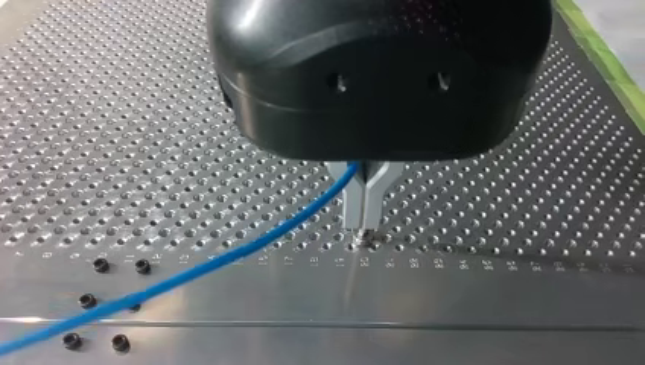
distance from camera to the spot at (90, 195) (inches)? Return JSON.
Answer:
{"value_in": 15.4}
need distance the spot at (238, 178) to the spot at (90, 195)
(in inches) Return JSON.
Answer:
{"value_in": 4.8}
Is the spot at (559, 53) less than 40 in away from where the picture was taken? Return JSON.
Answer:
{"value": true}
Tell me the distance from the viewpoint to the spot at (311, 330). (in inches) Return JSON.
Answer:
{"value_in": 12.6}
